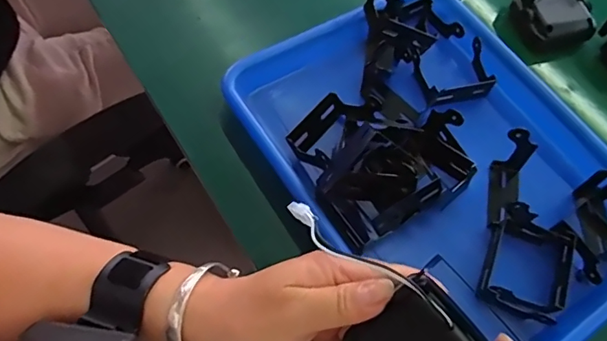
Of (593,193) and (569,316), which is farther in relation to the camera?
(593,193)

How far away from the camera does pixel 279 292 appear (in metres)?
0.283

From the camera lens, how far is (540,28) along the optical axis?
0.488 meters

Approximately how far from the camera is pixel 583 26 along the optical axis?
49.5cm

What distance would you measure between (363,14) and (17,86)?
480 mm

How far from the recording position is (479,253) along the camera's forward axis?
0.397 meters

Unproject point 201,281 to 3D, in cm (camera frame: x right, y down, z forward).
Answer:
(-6.1, 6.7, 31.6)

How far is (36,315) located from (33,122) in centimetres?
45.7

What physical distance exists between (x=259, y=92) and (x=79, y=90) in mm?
375

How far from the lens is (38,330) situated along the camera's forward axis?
0.313 m

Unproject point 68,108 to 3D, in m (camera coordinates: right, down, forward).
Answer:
(-0.316, -0.084, 0.713)

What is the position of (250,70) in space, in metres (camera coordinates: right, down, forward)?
(-0.046, -0.088, 0.447)

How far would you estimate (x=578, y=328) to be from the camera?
1.147 ft

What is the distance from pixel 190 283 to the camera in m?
0.316

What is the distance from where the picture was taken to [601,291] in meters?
0.373

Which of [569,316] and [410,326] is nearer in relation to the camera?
[410,326]

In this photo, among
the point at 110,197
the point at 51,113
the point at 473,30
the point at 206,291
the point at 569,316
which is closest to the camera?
the point at 206,291

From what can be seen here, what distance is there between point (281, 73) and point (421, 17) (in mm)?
156

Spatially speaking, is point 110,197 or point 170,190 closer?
point 110,197

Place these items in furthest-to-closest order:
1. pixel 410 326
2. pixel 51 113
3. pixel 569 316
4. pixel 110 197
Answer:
pixel 110 197
pixel 51 113
pixel 569 316
pixel 410 326

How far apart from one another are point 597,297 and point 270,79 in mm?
317

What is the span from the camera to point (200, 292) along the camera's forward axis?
0.310 meters

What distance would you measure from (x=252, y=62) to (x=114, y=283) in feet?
0.712
